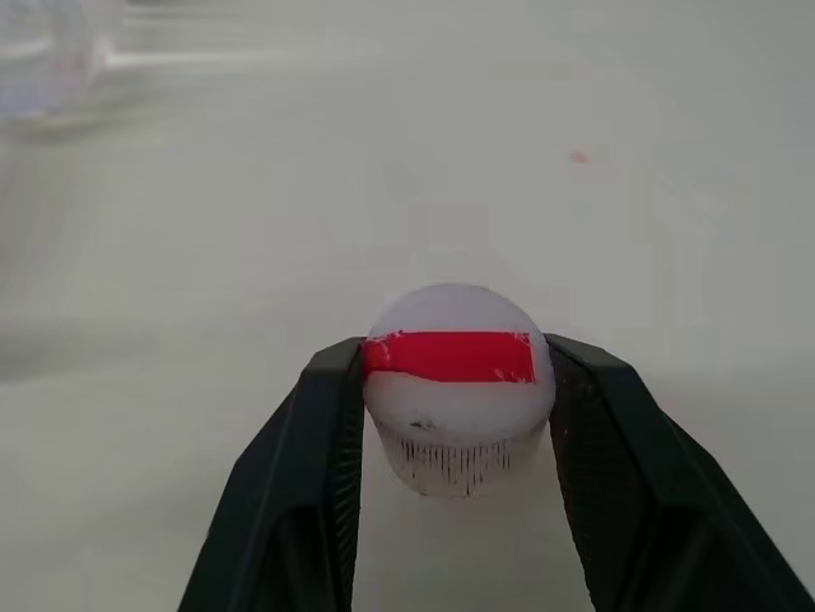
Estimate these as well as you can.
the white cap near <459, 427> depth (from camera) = 8 centimeters
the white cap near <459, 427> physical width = 3 centimeters
